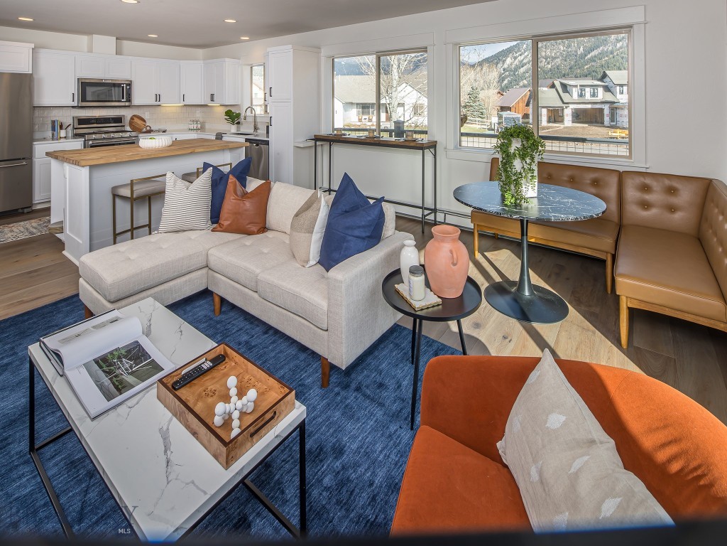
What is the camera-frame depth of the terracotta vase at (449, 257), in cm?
193.8
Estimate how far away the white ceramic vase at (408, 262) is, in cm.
198.4
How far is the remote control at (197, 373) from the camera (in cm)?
155.4
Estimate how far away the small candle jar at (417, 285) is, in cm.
188.8
